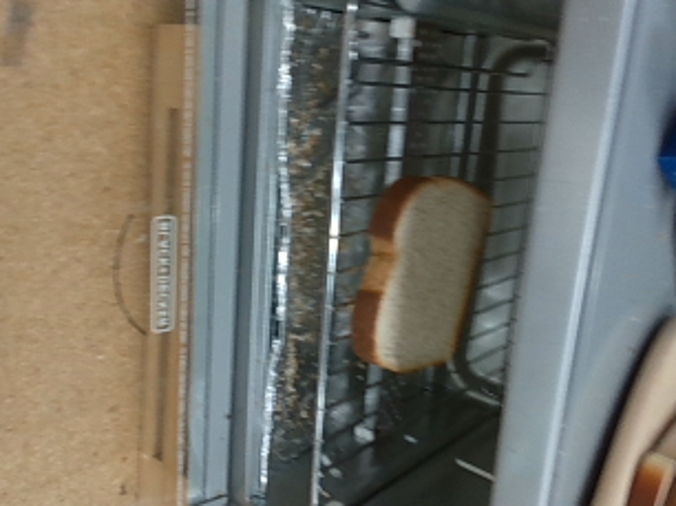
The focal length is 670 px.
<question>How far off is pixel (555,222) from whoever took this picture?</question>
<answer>0.270 metres.</answer>
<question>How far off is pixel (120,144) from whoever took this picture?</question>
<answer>0.372 metres.</answer>
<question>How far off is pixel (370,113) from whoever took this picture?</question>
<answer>0.420 metres.</answer>
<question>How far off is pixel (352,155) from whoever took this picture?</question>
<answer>0.413 metres.</answer>
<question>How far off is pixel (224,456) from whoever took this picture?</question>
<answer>0.389 metres.</answer>
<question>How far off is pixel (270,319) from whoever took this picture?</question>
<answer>0.369 metres.</answer>
